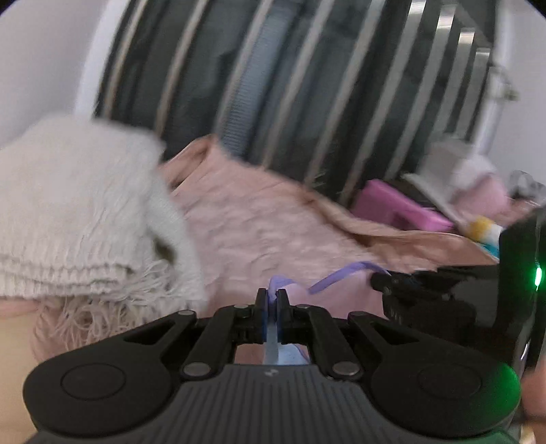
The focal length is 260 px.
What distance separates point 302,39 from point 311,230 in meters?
0.487

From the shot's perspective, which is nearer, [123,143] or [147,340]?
[147,340]

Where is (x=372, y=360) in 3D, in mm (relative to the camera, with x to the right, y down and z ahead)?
(30, 38, 65)

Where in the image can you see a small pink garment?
(297,294)

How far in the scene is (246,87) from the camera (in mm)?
548

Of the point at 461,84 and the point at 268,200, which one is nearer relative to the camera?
the point at 268,200

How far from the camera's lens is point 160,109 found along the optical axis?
21.50 inches

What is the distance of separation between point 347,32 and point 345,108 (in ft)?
0.742

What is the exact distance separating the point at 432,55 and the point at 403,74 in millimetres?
162

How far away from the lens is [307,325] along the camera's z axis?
0.094 metres

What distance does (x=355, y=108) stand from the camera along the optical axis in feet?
2.073

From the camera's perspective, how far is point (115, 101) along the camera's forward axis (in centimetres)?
51.7

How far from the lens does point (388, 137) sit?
2.203 ft

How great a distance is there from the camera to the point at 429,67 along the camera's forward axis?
0.564m

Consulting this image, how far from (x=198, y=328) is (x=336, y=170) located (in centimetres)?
70.8

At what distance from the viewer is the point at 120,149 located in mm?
251

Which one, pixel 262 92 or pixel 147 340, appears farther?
pixel 262 92

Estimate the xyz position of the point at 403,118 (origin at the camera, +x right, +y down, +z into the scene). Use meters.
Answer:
(0.396, -0.346, 0.645)
